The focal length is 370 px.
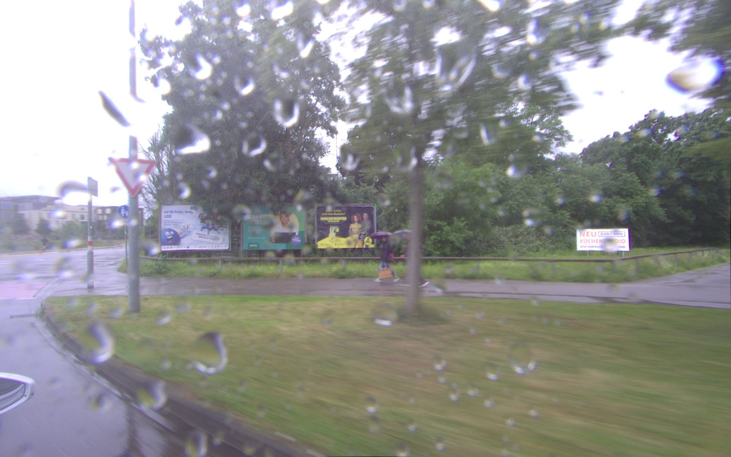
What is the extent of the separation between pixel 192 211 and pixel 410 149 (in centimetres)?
1847

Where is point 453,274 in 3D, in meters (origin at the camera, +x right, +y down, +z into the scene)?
(3.17, 1.37, 13.60)

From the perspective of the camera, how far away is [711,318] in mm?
7209

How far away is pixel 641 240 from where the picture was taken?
123 feet

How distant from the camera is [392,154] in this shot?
6670mm

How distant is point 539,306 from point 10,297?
14.0 metres

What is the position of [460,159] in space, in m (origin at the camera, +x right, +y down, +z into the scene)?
(2.04, -1.57, 8.06)

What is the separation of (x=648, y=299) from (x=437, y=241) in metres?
13.6

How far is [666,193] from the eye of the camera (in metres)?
44.0

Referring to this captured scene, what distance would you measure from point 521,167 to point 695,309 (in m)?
31.3

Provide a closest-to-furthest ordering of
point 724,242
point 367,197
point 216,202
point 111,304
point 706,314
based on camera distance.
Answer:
1. point 706,314
2. point 111,304
3. point 216,202
4. point 367,197
5. point 724,242

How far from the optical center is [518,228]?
27553 mm

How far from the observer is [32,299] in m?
10.3

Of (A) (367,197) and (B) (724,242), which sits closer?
(A) (367,197)

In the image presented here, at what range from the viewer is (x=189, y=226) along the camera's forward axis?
21152 mm

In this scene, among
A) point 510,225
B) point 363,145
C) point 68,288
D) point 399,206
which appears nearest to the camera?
point 363,145

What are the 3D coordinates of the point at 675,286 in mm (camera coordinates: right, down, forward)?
(9488, 1507, 11439)

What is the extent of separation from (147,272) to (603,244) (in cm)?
2703

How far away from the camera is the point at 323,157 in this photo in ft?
77.9

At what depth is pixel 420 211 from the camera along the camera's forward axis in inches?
264

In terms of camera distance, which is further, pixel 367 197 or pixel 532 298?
pixel 367 197

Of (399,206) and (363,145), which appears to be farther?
(399,206)

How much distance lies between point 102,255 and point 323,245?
52.3 ft
